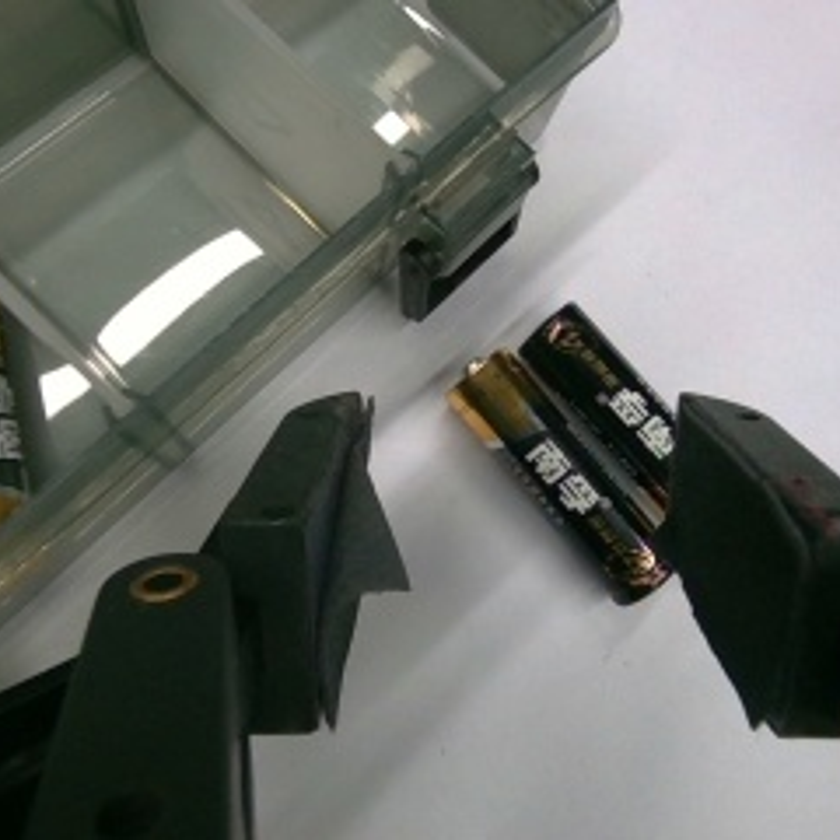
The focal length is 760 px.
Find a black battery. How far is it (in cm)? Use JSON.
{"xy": [586, 372], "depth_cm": 13.3}
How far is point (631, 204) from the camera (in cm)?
15.6
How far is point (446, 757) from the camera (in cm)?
12.9
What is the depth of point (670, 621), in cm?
14.0
